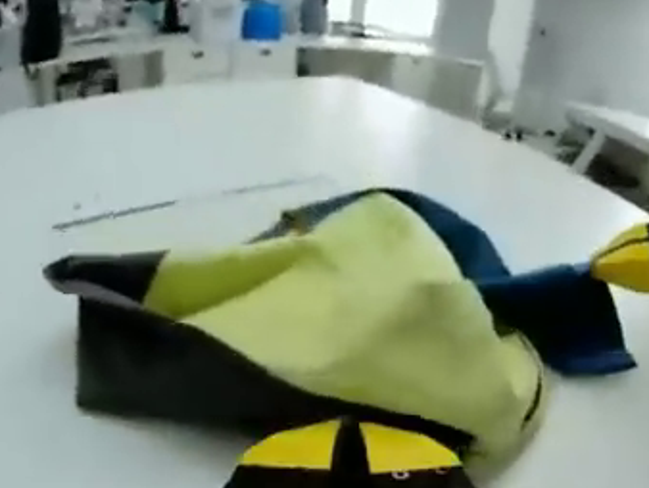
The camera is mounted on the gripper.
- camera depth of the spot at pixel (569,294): 8.7 inches
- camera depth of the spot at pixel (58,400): 6.9 inches
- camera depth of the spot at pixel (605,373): 8.6 inches
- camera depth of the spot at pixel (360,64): 106.5 inches
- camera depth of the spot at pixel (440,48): 148.7 inches
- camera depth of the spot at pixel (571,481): 6.2 inches
